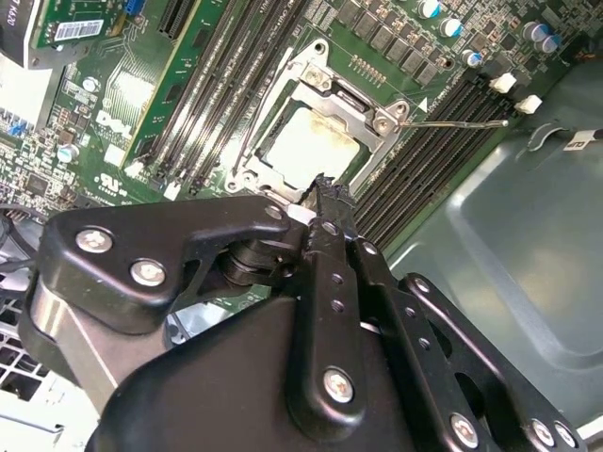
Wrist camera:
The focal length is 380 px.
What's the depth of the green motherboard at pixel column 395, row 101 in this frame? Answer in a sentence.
Its depth is about 0.206 metres.
